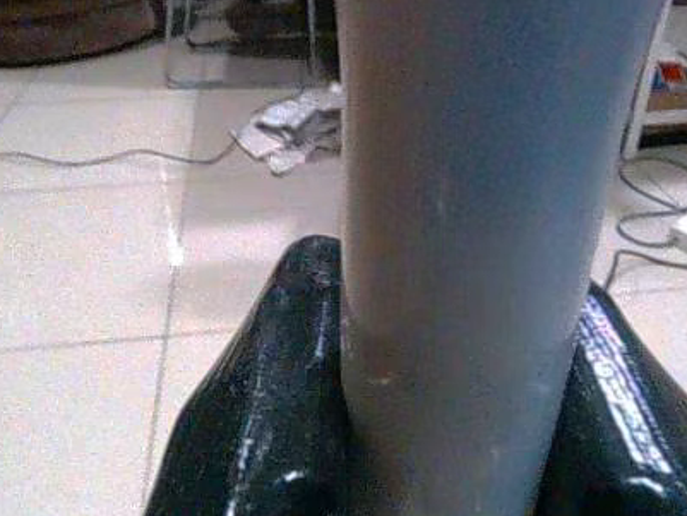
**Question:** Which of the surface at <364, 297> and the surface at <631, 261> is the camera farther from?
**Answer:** Of the surface at <364, 297> and the surface at <631, 261>, the camera is farther from the surface at <631, 261>.

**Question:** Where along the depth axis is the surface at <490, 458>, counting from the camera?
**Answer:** The picture puts the surface at <490, 458> at a depth of 6.2 centimeters.

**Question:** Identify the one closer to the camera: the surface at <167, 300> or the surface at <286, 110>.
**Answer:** The nearer to the camera, of the surface at <167, 300> and the surface at <286, 110>, is the surface at <167, 300>.

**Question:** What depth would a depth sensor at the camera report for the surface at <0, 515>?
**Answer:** The distance from the camera to the surface at <0, 515> is 85.4 centimeters.

